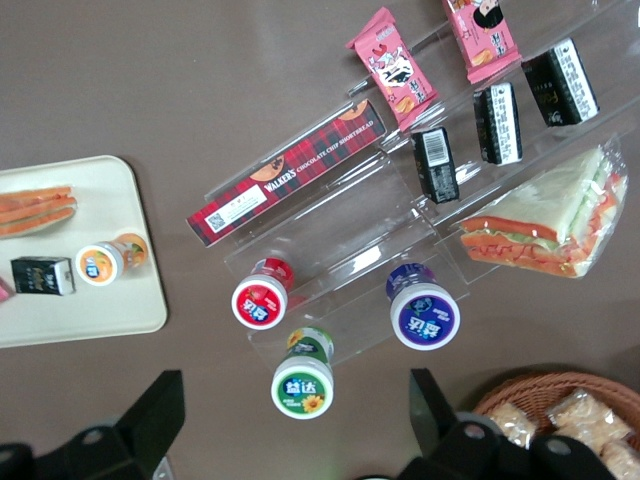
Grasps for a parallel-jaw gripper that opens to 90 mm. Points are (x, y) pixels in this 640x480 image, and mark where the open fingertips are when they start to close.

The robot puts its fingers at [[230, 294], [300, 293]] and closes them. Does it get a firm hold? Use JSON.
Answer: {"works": true}

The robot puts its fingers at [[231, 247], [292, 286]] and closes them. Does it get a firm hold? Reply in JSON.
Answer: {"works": false, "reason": "slips"}

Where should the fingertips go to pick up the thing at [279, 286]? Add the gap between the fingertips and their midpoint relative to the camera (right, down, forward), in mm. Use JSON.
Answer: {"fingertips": [[233, 276], [295, 310]], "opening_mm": 77, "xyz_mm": [-64, 57, 415]}

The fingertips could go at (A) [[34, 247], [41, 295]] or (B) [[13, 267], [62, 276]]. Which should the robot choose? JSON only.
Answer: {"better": "A", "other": "finger_hits_object"}

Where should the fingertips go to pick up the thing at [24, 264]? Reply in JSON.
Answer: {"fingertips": [[42, 246], [52, 297]]}

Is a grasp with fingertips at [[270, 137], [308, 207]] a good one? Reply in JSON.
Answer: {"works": true}

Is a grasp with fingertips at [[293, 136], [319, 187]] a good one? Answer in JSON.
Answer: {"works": true}

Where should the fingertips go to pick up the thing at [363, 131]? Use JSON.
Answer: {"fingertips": [[271, 151], [301, 198]]}

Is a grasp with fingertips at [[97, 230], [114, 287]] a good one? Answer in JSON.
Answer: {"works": true}

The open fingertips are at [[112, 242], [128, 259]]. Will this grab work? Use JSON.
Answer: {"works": false, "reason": "too_narrow"}

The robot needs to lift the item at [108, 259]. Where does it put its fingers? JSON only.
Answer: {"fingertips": [[98, 233], [126, 282]]}

